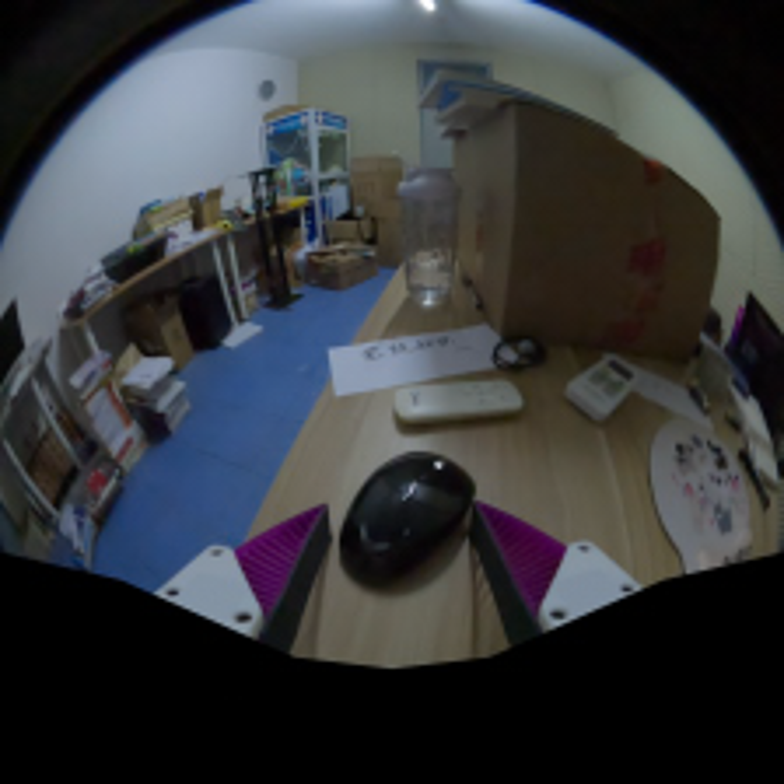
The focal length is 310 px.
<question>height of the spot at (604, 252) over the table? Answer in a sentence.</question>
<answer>Relative to the table, the height of the spot at (604, 252) is 0.144 m.</answer>
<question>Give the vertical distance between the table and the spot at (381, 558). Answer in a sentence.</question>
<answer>Relative to the table, the height of the spot at (381, 558) is 0.021 m.</answer>
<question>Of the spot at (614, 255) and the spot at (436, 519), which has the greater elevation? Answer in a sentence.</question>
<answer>Of the spot at (614, 255) and the spot at (436, 519), the spot at (614, 255) is higher.</answer>
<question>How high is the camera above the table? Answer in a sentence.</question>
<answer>The lens's height over the table is 0.197 m.</answer>
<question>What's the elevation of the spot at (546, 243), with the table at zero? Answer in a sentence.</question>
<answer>Relative to the table, the height of the spot at (546, 243) is 0.138 m.</answer>
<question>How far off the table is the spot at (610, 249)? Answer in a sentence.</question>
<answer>Relative to the table, the height of the spot at (610, 249) is 0.150 m.</answer>
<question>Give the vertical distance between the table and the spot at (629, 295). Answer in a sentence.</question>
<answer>Relative to the table, the height of the spot at (629, 295) is 0.095 m.</answer>
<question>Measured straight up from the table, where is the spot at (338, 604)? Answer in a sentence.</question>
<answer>Measured up from the table, the spot at (338, 604) is at 0.000 m.</answer>
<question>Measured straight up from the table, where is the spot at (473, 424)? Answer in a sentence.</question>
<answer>Relative to the table, the height of the spot at (473, 424) is 0.000 m.</answer>
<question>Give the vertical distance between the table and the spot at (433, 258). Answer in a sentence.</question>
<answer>The spot at (433, 258) is 0.079 m above the table.</answer>
